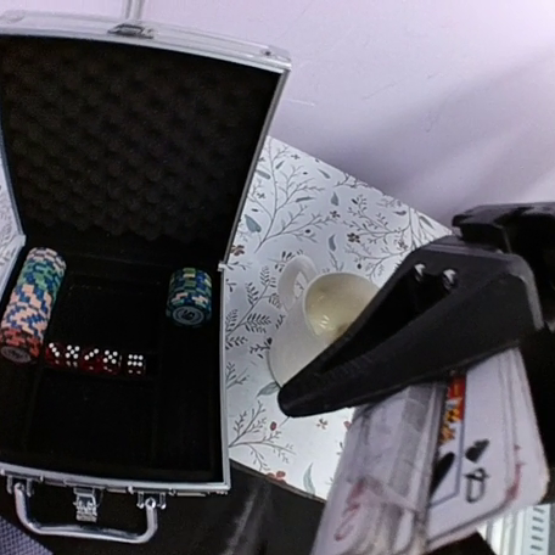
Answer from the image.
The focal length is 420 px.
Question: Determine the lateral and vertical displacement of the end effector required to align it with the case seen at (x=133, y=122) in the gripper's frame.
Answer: Left: 148 millimeters, up: 84 millimeters.

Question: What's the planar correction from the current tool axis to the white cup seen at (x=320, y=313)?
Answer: Left: 18 millimeters, down: 90 millimeters.

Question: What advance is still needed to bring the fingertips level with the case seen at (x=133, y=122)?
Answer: 217 millimeters.

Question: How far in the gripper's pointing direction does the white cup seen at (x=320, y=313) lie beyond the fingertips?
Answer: 257 millimeters.

